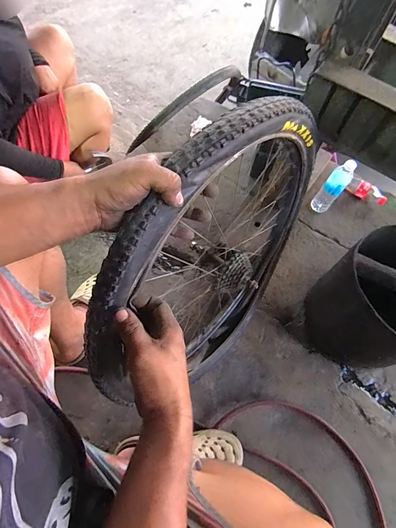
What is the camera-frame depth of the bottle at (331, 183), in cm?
105.6
